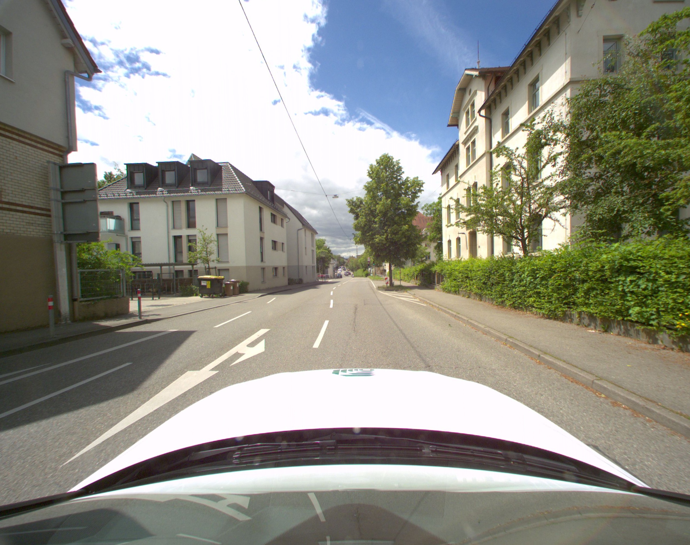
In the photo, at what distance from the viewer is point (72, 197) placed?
763 cm

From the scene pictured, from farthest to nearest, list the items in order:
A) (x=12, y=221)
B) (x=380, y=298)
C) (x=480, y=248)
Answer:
1. (x=480, y=248)
2. (x=380, y=298)
3. (x=12, y=221)

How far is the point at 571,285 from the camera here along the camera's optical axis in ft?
20.2

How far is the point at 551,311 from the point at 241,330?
8.18 m

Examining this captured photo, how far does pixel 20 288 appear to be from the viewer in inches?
266

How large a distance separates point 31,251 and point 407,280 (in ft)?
91.4

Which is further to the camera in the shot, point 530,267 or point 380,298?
point 380,298

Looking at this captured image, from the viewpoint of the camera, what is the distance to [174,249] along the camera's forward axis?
2140 cm

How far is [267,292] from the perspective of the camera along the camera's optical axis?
19220mm

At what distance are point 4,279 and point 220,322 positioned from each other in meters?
5.10

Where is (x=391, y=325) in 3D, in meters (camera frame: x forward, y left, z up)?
(7.40, -1.18, -1.53)

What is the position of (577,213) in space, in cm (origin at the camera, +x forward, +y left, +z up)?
(660, -582, 146)

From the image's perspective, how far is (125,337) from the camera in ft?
21.0

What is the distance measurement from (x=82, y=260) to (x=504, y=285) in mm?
14617

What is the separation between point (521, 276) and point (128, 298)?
1368 centimetres

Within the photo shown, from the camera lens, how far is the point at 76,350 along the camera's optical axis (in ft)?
17.5

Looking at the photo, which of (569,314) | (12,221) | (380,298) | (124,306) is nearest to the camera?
(569,314)

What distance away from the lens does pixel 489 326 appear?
6.23 meters

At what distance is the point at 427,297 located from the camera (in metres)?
13.1

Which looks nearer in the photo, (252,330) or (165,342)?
(165,342)

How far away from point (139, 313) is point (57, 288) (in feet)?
8.04

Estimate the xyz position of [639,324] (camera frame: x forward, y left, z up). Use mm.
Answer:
(4584, -5151, -936)

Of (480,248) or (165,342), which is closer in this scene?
(165,342)
